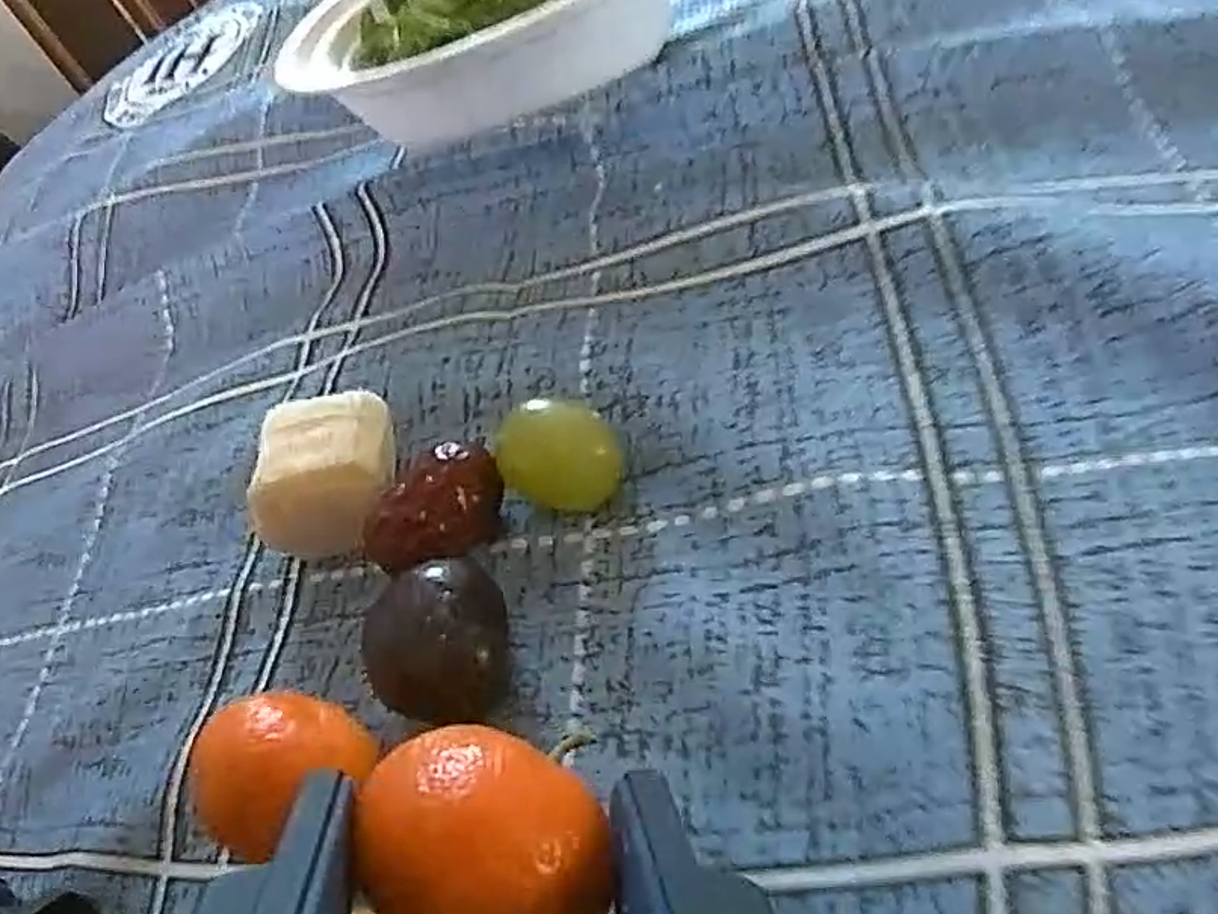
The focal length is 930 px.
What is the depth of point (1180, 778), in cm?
10.3
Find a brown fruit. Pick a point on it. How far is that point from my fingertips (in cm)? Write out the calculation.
Where the fingertips would meet: pixel (485, 824), depth ≈ 12.9 cm
Brown fruit: pixel (442, 508), depth ≈ 18.1 cm
Ahead = object depth − fingertip depth = 18.1 − 12.9 = 5.2 cm
Right of the fingertips ≈ -0.8 cm
Down from the fingertips ≈ -4.8 cm
Straight-line distance = √(ahead² + right² + down²) = √(5.2² + (-0.8)² + (-4.8)²) = 7.1 cm
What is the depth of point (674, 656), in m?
0.155
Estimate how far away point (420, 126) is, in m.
0.262
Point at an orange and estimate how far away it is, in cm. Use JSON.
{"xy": [484, 863], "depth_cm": 10.2}
